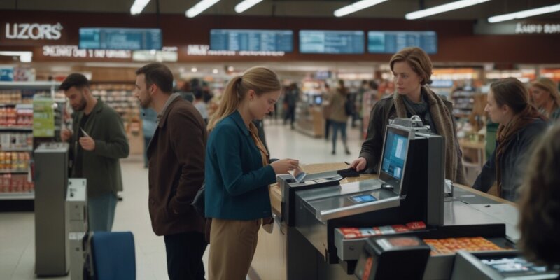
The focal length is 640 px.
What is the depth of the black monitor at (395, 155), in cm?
259.2
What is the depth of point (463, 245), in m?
2.258
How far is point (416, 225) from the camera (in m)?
2.363
